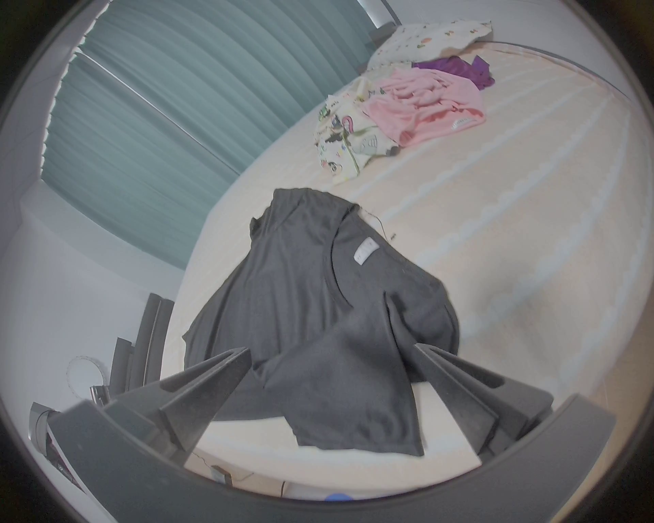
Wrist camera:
Q1. If I'm looking through this camera, how far away is the spot at (181, 145) (mm)? Reply in plain English.
A1. It's roughly 1069 millimetres from the lens.

Q2. What's the depth to the spot at (183, 144) (mm)? Reply in plain English.
A2. It's roughly 1067 millimetres from the lens.

Q3. depth of the spot at (477, 184)
Answer in mm. Reply in plain English.
A3. Its depth is about 155 millimetres.

